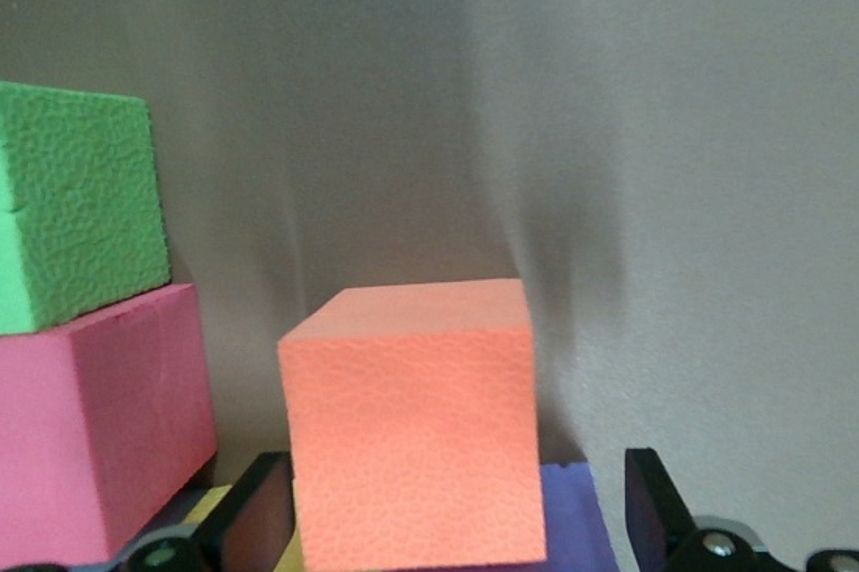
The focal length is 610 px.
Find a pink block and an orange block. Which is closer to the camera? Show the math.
Pink block: at (106, 421), depth ≈ 15.3 cm
Orange block: at (407, 379), depth ≈ 13.3 cm
Depths: 13.3 < 15.3
Closer to the camera: orange block
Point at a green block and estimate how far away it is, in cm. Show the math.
Pixel: (81, 239)
Endpoints: (83, 94), (83, 312)
Size in the image = 312 - 94 = 218 px
True size ≈ 5.9 cm
Distance from the camera = focal length * true size / size in the image = 610 * 5.9 / 218 = 16.5 cm
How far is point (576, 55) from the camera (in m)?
0.193
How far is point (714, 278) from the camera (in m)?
0.202
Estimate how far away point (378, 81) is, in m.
0.193
